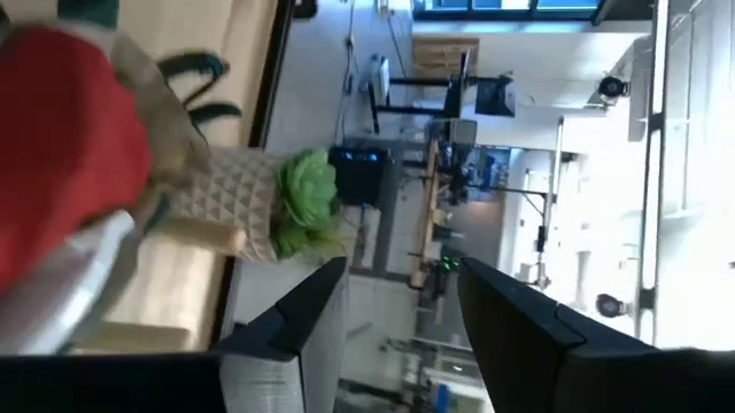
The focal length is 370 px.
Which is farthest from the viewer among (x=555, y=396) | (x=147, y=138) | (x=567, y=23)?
(x=567, y=23)

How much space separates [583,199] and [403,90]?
2574 millimetres

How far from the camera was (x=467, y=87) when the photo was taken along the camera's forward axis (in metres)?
3.700

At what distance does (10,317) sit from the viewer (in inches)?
5.98

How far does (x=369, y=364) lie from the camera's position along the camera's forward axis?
3.804 m

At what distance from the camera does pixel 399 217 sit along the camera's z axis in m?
3.541

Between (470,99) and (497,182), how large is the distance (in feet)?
3.509

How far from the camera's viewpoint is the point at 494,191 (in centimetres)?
424.5

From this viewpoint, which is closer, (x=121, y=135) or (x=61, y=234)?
(x=61, y=234)

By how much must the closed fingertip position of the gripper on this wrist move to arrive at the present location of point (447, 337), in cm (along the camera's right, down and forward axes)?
(83.0, 147.0, 411.8)

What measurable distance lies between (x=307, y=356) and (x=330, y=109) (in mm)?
3321

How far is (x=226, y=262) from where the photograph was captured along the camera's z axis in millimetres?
542

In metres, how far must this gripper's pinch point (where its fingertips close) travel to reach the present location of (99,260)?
0.162

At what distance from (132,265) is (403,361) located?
4.436m

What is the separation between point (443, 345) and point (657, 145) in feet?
9.934

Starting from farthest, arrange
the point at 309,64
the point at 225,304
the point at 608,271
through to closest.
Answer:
1. the point at 608,271
2. the point at 309,64
3. the point at 225,304

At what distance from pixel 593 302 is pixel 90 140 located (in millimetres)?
4706

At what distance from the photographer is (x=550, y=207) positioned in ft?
13.874

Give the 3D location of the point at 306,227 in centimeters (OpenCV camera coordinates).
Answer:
(-7.8, 2.4, 43.4)

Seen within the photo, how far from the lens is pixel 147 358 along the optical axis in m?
0.035

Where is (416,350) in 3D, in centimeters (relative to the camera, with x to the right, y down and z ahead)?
(49.7, 166.2, 430.5)

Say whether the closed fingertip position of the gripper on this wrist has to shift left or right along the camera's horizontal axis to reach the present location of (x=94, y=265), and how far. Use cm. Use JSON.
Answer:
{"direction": "left", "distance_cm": 14.5}

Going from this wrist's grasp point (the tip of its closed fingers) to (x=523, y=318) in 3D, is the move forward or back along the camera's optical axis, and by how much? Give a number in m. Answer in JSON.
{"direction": "back", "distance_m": 0.040}

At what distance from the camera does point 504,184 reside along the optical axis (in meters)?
4.260

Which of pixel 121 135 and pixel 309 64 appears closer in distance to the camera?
pixel 121 135

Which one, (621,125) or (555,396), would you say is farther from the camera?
(621,125)

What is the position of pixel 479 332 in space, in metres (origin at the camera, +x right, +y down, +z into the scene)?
(0.026, 0.030, 0.089)
